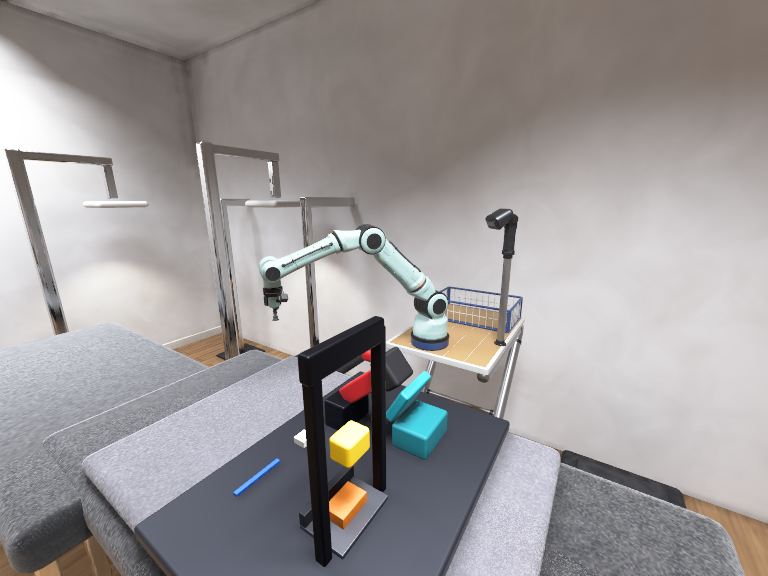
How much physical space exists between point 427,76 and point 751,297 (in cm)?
208.1

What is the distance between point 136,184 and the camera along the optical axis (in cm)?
325.6

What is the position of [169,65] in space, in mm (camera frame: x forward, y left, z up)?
(3353, 2169, 2250)

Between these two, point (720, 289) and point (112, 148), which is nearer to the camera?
point (720, 289)

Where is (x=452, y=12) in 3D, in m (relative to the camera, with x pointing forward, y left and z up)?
(1.966, -0.406, 1.633)

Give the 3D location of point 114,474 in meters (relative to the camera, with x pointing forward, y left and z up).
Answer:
(0.974, 0.792, -0.548)

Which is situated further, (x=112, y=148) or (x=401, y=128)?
(x=112, y=148)

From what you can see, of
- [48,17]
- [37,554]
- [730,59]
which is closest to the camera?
[37,554]

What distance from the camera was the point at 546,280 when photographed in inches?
78.72

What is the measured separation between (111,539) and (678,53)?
8.985ft

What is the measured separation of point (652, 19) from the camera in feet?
4.973

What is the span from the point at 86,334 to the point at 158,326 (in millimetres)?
1460

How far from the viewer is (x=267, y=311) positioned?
3.608 m

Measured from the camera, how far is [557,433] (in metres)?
2.162

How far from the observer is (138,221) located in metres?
3.312

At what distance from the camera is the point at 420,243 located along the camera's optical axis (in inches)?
94.93

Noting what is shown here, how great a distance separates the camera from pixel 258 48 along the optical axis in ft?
9.392

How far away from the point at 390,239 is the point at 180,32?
2.622 meters

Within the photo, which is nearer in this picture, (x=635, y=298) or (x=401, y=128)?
(x=635, y=298)

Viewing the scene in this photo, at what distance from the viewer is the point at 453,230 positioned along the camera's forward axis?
88.69 inches

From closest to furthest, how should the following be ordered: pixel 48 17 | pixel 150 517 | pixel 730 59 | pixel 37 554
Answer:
pixel 150 517, pixel 37 554, pixel 730 59, pixel 48 17

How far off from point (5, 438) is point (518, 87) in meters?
2.822

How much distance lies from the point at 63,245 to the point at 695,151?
443.3cm
